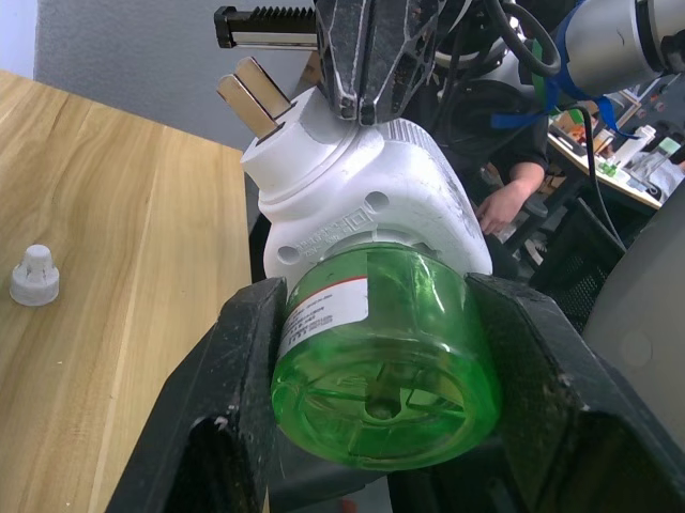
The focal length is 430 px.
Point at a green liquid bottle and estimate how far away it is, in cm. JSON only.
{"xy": [385, 358], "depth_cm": 7.2}
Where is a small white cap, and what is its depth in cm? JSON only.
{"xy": [33, 276], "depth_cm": 27.1}
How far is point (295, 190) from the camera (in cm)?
10.3
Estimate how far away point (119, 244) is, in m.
0.345
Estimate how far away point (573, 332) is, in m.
0.067
